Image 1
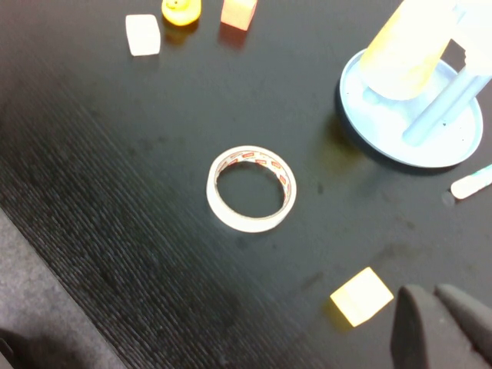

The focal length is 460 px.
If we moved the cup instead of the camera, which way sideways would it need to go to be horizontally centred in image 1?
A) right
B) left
B
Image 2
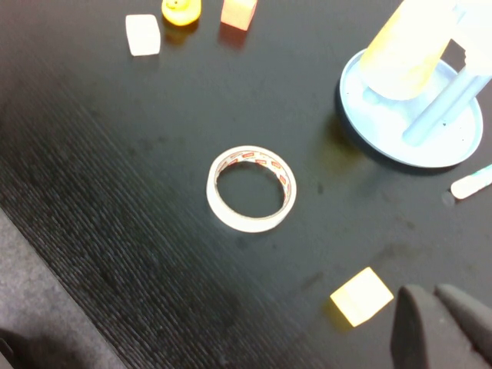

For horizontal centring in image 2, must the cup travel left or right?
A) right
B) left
B
